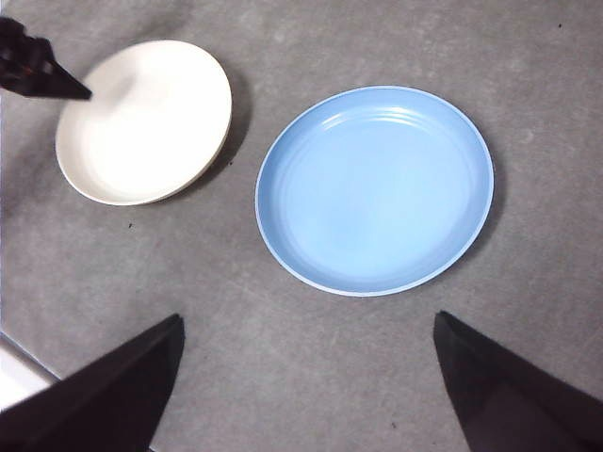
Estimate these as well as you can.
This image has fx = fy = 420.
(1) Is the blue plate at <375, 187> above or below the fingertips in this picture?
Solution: above
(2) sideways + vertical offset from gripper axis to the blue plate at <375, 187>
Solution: right: 5.9 cm; down: 3.4 cm
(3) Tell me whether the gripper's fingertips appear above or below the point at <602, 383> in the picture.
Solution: above
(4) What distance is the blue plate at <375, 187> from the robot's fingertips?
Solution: 27.0 cm
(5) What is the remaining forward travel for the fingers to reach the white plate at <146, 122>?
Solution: 39.4 cm
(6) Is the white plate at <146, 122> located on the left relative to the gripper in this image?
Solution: yes
